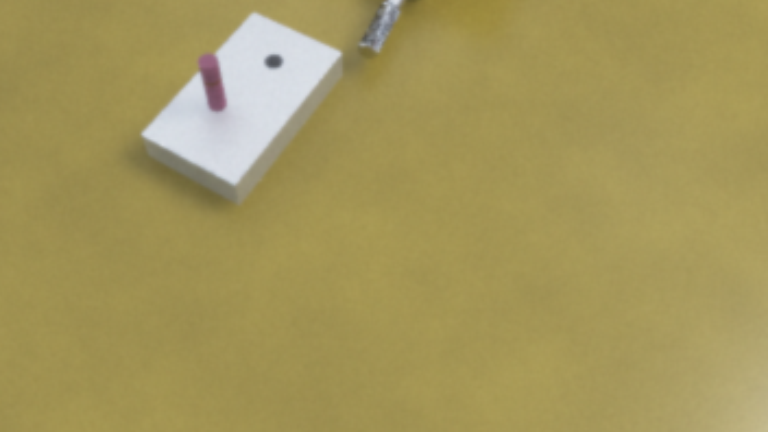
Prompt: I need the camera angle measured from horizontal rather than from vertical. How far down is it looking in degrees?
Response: 60

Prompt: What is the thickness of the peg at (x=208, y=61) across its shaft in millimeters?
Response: 7

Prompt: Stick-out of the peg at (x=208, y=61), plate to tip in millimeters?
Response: 22

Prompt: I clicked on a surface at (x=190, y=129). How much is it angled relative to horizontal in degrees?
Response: 0

